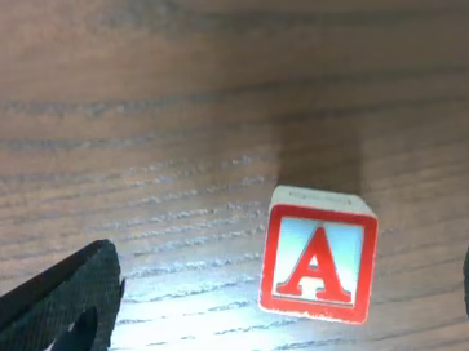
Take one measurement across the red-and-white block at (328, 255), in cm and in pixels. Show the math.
Physical size ≈ 2.8 cm
Edge pixels: (266, 247), (374, 261)
Size in pixels = sqrt((374 - 266)^2 + (261 - 247)^2) = 109 px
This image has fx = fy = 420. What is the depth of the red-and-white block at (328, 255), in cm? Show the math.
Depth = focal length * physical size / size in pixels = 420 * 2.8 / 109 = 10.8 cm
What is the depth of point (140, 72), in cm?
14.3
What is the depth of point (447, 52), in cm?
14.2
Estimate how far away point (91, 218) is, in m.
0.142
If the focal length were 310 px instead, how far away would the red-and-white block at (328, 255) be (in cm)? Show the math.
Depth = focal length * physical size / size in pixels = 310 * 2.8 / 109 = 8.0 cm
